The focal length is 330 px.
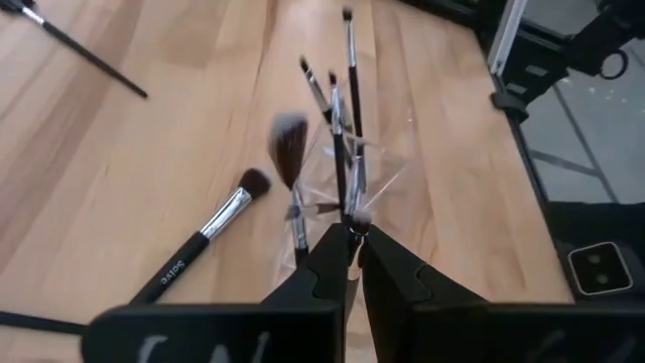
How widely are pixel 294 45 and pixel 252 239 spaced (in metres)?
0.237

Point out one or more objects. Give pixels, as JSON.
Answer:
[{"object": "brush", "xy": [352, 218]}]

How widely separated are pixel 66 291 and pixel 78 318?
1.7 centimetres

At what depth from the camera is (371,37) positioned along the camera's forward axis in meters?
0.434

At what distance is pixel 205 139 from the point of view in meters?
0.270

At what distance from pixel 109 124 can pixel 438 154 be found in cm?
31.3

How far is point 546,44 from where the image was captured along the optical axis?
583 mm

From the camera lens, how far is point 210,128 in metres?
0.277

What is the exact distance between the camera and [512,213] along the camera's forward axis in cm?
35.3

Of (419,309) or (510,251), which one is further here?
(510,251)

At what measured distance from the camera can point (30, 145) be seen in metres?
0.221

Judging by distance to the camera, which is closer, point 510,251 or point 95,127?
point 95,127

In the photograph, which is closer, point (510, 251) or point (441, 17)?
point (510, 251)

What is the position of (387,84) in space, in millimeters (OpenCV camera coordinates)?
(75, -121, 394)

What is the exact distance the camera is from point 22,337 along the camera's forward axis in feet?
0.564

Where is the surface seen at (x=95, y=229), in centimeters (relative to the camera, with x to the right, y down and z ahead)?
(-14.9, 2.9, 20.9)

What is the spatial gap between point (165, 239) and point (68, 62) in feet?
0.575

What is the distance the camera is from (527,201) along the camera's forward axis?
1.221 feet
